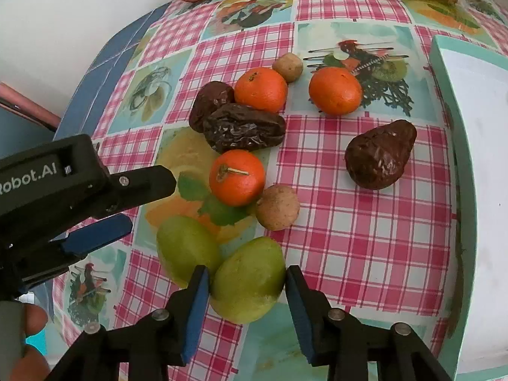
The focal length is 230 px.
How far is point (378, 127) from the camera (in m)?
0.109
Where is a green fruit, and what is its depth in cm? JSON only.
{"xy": [247, 285], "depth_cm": 10.3}
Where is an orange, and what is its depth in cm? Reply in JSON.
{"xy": [261, 87], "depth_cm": 13.9}
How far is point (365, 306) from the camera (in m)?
0.114
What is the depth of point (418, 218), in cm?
11.0
